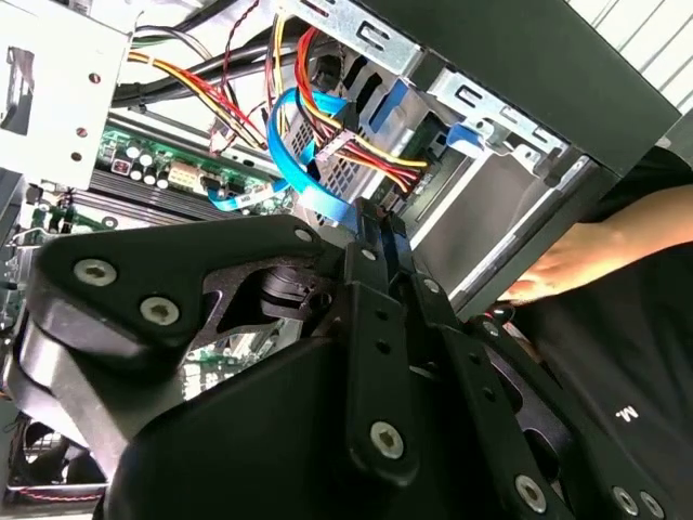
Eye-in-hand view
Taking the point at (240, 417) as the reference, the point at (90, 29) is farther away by 6.0 cm.
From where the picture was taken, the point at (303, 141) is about 28.3 cm away.
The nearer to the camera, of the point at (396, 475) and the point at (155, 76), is the point at (396, 475).
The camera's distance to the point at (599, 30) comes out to 34.9 cm.
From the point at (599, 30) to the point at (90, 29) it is 38.2 cm.
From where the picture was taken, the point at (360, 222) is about 14.5 cm away.
